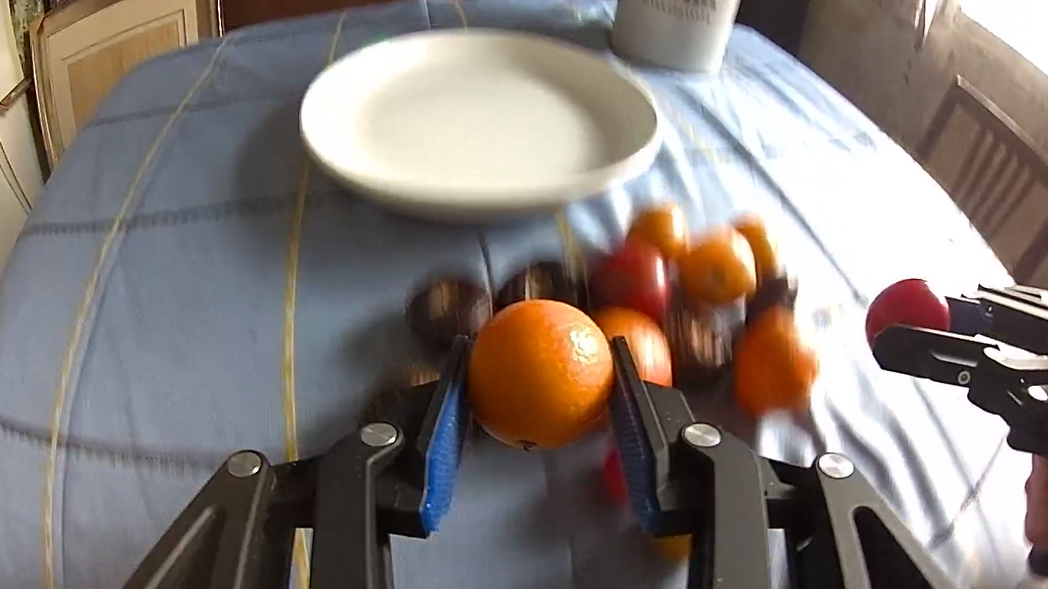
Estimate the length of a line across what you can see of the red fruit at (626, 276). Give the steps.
True span ≈ 3.8 cm
Endpoints: (591, 268), (670, 287)
Span in the image = √((670 - 591)² + (287 - 268)²) = 81 px
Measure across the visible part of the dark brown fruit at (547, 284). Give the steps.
True span ≈ 3.5 cm
Endpoints: (503, 285), (578, 284)
Span in the image = √((578 - 503)² + (285 - 284)²) = 75 px
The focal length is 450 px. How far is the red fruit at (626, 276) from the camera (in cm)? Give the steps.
Depth = focal length × true span / span in the image = 450 × 3.8 / 81 = 21.1 cm
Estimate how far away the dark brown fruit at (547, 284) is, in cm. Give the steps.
Depth = focal length × true span / span in the image = 450 × 3.5 / 75 = 21.0 cm
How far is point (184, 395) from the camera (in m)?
0.157
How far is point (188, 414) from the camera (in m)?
0.152
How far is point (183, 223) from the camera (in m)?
0.230
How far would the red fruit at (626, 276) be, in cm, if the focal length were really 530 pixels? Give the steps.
Depth = focal length × true span / span in the image = 530 × 3.8 / 81 = 24.9 cm
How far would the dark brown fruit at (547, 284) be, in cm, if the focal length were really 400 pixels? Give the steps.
Depth = focal length × true span / span in the image = 400 × 3.5 / 75 = 18.7 cm
